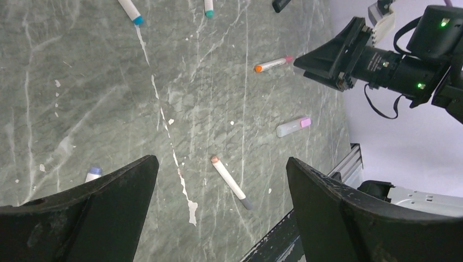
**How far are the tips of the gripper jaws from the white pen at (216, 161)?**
approximately 20.9 cm

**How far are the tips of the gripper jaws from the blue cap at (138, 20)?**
approximately 23.0 cm

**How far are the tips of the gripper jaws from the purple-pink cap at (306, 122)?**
approximately 41.5 cm

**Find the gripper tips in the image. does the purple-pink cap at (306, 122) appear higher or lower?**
higher

